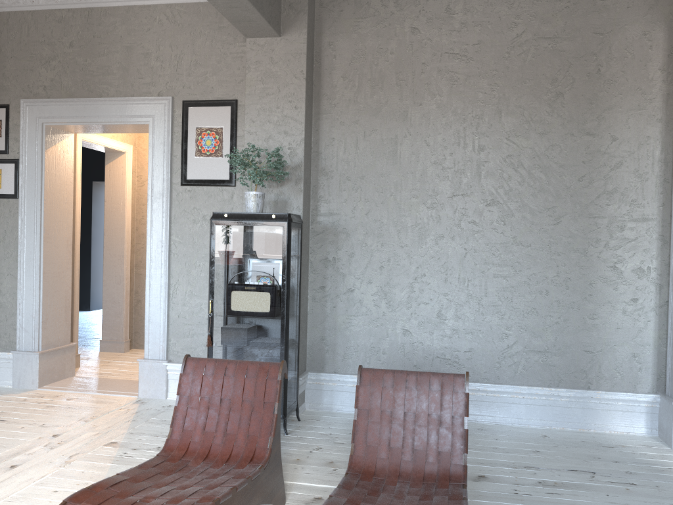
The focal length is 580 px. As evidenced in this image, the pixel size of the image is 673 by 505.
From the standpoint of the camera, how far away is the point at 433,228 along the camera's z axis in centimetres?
429

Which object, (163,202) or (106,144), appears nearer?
(163,202)

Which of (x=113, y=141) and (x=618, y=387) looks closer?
(x=618, y=387)

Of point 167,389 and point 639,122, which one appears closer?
point 639,122

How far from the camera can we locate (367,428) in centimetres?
257

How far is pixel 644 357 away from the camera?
4.05 meters

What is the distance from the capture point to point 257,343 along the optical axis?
388 cm

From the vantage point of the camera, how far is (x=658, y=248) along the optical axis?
4030 mm

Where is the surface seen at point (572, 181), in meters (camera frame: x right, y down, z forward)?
(1.49, -0.50, 4.12)

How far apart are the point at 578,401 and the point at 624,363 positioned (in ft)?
1.36

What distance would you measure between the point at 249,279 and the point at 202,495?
194 centimetres

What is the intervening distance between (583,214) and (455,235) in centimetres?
91

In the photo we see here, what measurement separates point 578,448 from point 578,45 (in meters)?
2.75

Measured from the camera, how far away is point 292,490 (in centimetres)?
300

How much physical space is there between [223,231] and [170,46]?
176 cm

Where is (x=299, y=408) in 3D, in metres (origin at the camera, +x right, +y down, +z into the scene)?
(-0.46, 1.15, 4.30)

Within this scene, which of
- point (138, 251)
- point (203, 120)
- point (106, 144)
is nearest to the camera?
point (203, 120)

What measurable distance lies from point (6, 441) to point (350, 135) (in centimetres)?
304

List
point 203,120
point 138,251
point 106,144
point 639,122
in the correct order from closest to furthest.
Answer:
point 639,122 < point 203,120 < point 106,144 < point 138,251

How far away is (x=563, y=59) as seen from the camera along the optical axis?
13.5ft

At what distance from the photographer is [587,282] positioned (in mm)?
4111

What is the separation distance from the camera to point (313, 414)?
14.2 feet

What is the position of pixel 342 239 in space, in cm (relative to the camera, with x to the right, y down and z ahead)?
(-14, -10, 441)
